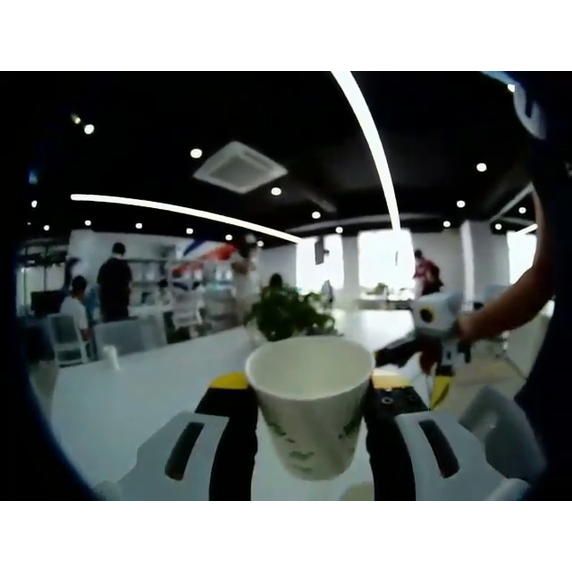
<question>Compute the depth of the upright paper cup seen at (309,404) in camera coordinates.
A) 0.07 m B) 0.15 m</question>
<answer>A) 0.07 m</answer>
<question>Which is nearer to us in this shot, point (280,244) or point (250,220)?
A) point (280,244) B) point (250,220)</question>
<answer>B) point (250,220)</answer>
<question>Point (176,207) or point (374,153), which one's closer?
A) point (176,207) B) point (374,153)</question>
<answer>B) point (374,153)</answer>
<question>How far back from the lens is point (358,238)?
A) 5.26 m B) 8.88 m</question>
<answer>A) 5.26 m</answer>
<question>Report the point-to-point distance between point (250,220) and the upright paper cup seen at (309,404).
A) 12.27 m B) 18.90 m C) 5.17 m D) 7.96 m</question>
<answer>C) 5.17 m</answer>
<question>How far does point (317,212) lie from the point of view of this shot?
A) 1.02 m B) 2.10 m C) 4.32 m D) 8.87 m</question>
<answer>C) 4.32 m</answer>
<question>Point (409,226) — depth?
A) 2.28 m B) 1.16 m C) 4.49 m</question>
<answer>C) 4.49 m</answer>
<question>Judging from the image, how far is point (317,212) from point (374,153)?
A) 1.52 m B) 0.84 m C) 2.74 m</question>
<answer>C) 2.74 m</answer>
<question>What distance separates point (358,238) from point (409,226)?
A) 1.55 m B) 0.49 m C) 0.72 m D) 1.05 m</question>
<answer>A) 1.55 m</answer>
